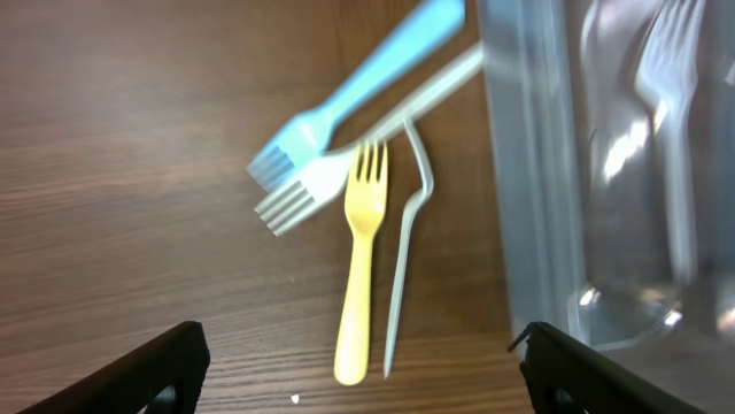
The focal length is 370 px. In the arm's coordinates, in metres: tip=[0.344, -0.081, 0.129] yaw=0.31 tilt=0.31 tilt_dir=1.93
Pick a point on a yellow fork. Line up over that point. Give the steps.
Yellow fork: at (365, 194)
Spot straight below the gripper: (368, 228)
Error right in the picture: about -0.002 m
Error up in the picture: about 0.021 m
Picture right, in the arm's axes = (cos(yaw), sin(yaw)) = (cos(0.31), sin(0.31)) = (0.952, 0.305)
Picture up, in the arm's axes = (-sin(yaw), cos(yaw)) = (-0.305, 0.952)
Move = error right * picture right + error up * picture up = -0.002 * (0.952, 0.305) + 0.021 * (-0.305, 0.952) = (-0.008, 0.019) m
Target = tip + move = (0.344, -0.081) + (-0.008, 0.019) = (0.336, -0.062) m
Distance to move = sqrt((-0.008)^2 + 0.019^2) = 0.021 m
Lined up before moving (within 0.02 m)? 0.021 >= 0.02, so no
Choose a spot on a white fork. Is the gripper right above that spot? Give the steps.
White fork: at (312, 188)
Spot straight below the gripper: (368, 228)
Error right in the picture: about -0.035 m
Error up in the picture: about 0.025 m
Picture right, in the arm's axes = (cos(yaw), sin(yaw)) = (cos(0.31), sin(0.31)) = (0.952, 0.305)
Picture up, in the arm's axes = (-sin(yaw), cos(yaw)) = (-0.305, 0.952)
Move = error right * picture right + error up * picture up = -0.035 * (0.952, 0.305) + 0.025 * (-0.305, 0.952) = (-0.041, 0.013) m
Target = tip + move = (0.344, -0.081) + (-0.041, 0.013) = (0.303, -0.068) m
Distance to move = sqrt((-0.041)^2 + 0.013^2) = 0.043 m
Lined up (within 0.02 m)? 0.043 >= 0.02, so no
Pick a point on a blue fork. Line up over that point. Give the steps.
Blue fork: at (300, 143)
Spot straight below the gripper: (368, 228)
Error right in the picture: about -0.043 m
Error up in the picture: about 0.053 m
Picture right, in the arm's axes = (cos(yaw), sin(yaw)) = (cos(0.31), sin(0.31)) = (0.952, 0.305)
Picture up, in the arm's axes = (-sin(yaw), cos(yaw)) = (-0.305, 0.952)
Move = error right * picture right + error up * picture up = -0.043 * (0.952, 0.305) + 0.053 * (-0.305, 0.952) = (-0.057, 0.037) m
Target = tip + move = (0.344, -0.081) + (-0.057, 0.037) = (0.287, -0.044) m
Distance to move = sqrt((-0.057)^2 + 0.037^2) = 0.068 m
Lined up before moving (within 0.02 m)? 0.068 >= 0.02, so no
